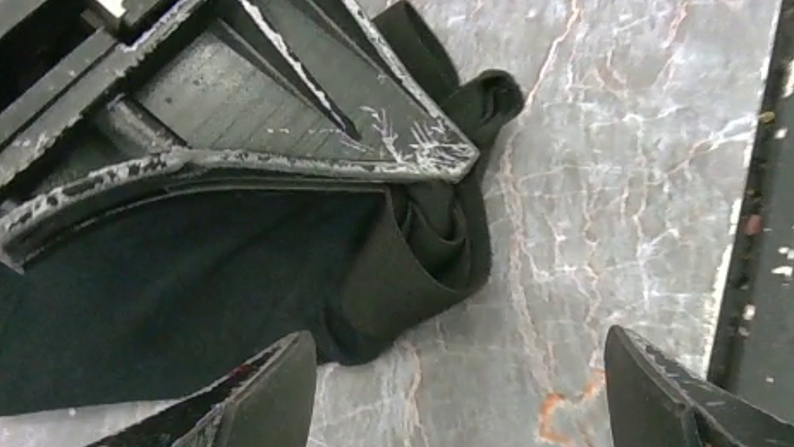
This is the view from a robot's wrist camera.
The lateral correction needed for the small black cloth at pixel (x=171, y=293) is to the left.
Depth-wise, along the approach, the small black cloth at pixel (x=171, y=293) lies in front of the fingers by 64 mm.
